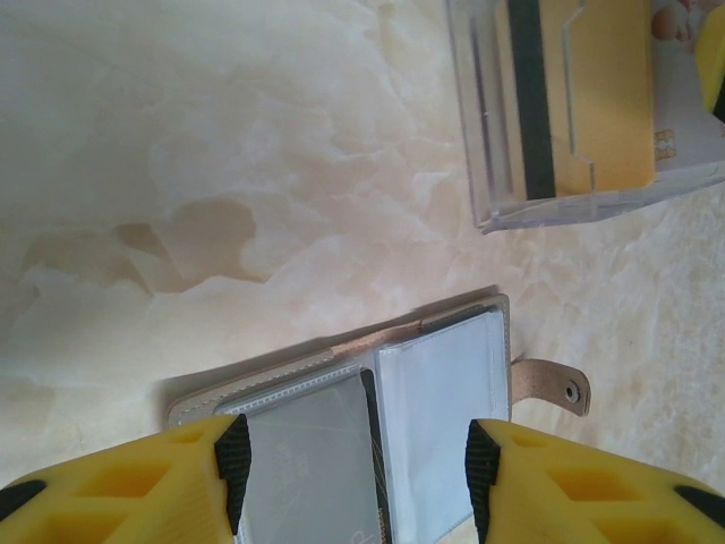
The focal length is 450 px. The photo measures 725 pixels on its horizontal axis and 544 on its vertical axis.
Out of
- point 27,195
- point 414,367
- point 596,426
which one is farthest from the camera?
point 596,426

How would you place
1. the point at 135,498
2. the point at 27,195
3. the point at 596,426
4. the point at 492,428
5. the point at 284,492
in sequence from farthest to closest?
the point at 596,426 > the point at 284,492 > the point at 27,195 > the point at 492,428 > the point at 135,498

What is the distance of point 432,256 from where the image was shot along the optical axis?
190 mm

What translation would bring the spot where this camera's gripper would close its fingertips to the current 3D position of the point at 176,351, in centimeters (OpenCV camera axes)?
(-5.3, -1.2, 3.7)

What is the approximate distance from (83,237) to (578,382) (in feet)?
0.695

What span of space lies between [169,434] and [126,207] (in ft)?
0.223

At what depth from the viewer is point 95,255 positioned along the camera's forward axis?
0.117 meters

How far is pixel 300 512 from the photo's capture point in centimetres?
15.1

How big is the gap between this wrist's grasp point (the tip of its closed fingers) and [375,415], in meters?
0.074

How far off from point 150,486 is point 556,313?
23.4 cm

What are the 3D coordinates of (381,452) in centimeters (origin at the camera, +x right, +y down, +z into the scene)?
(1.0, 6.7, 16.8)

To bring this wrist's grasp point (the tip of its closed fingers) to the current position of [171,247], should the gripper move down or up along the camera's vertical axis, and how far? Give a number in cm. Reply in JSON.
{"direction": "up", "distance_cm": 4.2}

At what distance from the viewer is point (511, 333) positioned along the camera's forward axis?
0.748 ft

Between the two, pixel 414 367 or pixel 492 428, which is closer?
pixel 492 428

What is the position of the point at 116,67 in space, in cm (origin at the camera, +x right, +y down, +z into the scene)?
(-6.3, -5.5, 11.6)

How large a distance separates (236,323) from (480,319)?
0.357ft

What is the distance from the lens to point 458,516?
0.201 metres

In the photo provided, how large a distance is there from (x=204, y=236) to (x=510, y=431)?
0.323ft

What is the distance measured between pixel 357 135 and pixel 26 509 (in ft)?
0.459

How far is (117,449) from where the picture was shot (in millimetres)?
73

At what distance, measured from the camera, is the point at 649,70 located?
0.578 feet

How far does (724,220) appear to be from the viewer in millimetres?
413

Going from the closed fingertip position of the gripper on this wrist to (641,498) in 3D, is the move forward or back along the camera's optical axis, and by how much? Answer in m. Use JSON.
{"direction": "back", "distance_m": 0.033}

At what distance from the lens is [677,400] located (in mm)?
379

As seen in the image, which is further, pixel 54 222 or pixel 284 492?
pixel 284 492

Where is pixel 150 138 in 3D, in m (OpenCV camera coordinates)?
(-0.056, -0.038, 0.122)

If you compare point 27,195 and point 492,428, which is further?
point 27,195
